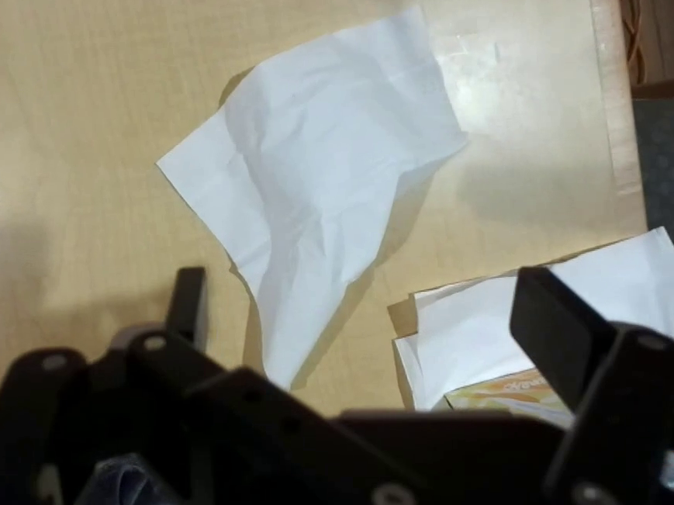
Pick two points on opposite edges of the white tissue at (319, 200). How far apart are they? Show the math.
Physical span ≈ 16.3 cm
Edges: (226, 249), (459, 129)
Apparent span = √((459 − 226)² + (249 − 129)²) = 262 px
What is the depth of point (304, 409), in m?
0.090
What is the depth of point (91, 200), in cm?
34.8
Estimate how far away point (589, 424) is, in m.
0.085
